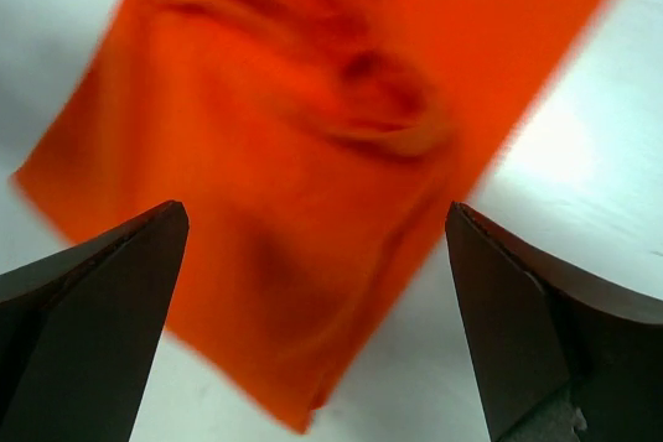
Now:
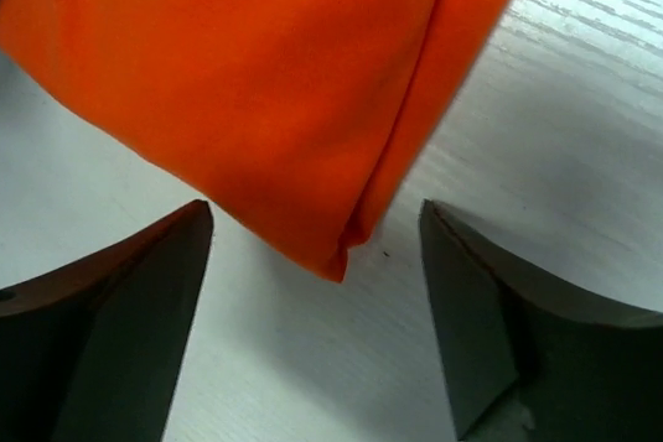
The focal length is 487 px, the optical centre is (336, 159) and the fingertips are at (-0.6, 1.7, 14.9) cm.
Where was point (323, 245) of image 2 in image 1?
[296, 410]
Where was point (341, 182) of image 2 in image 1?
[314, 367]
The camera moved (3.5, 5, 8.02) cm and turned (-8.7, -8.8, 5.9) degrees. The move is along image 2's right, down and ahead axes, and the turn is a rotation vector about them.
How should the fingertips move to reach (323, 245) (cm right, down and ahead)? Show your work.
In image 1: (296, 410)
Lens distortion: small
Without the rotation = (296, 410) rotated by (8.7, 8.8, -5.9) degrees = (392, 322)
Shift in y = 322 - 245 = 77 px
Pixels from centre = 322 - 159 = 163 px
Depth = (focal length × move down - pixels from centre × move ahead) / shift = (487 × 5 - 163 × 8.02) / 77 = (2435 - 1307.26) / 77 = 1127.74 / 77 = 14.6 cm
Right of the camera = (x - centre x) × depth / focal length = (323 - 336) × 14.6 / 487 = -0.4 cm
Down from the camera = (y - centre y) × depth / focal length = (245 - 159) × 14.6 / 487 = 2.6 cm
Offset = (right, down, depth) - fingertips = (-0.4, 2.6, 14.6) - (-0.6, 1.7, 14.9) = (0.2, 0.9, -0.3) cm
Between the fingers? yes
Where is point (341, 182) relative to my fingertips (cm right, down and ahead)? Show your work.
In image 1: (314, 367)
Lens distortion: small
Without the rotation = (314, 367) rotated by (8.7, 8.8, -5.9) degrees = (405, 283)
Shift in y = 283 - 182 = 101 px
Pixels from centre = 283 - 159 = 124 px
Depth = (focal length × move down - pixels from centre × move ahead) / shift = (487 × 5 - 124 × 8.02) / 101 = (2435 - 994.48) / 101 = 1440.52 / 101 = 14.3 cm
Right of the camera = (x - centre x) × depth / focal length = (341 - 336) × 14.3 / 487 = 0.1 cm
Down from the camera = (y - centre y) × depth / focal length = (182 - 159) × 14.3 / 487 = 0.7 cm
Offset = (right, down, depth) - fingertips = (0.1, 0.7, 14.3) - (-0.6, 1.7, 14.9) = (0.7, -1.0, -0.6) cm
Between the fingers? maybe
